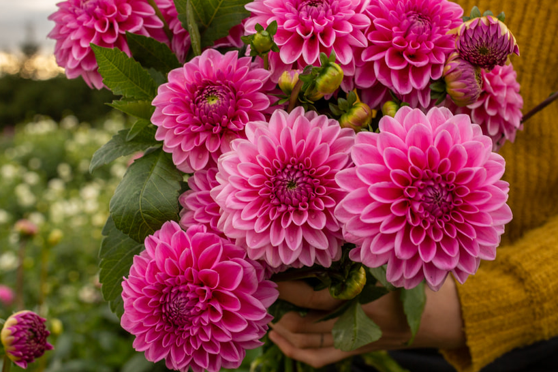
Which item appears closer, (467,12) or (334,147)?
(334,147)

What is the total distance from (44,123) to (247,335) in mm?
6266

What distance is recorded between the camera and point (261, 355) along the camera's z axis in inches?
35.8

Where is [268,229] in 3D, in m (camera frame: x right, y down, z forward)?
(-0.01, 0.03, 0.50)

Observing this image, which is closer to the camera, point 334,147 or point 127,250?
point 334,147

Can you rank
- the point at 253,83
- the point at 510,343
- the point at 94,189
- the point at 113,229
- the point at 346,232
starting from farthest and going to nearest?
1. the point at 94,189
2. the point at 510,343
3. the point at 113,229
4. the point at 253,83
5. the point at 346,232

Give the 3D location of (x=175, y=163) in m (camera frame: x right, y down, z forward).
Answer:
(-0.09, -0.02, 0.57)

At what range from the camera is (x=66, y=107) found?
8.74 m

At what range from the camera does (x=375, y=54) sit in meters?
0.54

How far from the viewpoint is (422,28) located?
1.77ft

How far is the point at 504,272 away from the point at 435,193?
0.49 meters

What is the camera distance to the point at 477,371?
2.87 feet

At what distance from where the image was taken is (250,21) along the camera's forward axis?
0.57 m

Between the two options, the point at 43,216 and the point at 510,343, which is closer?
the point at 510,343

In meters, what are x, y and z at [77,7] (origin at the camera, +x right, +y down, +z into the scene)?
(-0.21, -0.19, 0.67)

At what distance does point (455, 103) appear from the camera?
1.80 feet

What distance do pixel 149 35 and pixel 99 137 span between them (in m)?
5.47

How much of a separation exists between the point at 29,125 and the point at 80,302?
5276 mm

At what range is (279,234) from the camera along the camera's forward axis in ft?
1.63

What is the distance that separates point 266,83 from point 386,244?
20cm

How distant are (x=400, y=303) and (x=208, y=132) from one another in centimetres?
35

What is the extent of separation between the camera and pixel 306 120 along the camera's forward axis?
0.51 meters

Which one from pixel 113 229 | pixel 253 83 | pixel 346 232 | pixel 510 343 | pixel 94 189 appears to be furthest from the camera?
pixel 94 189
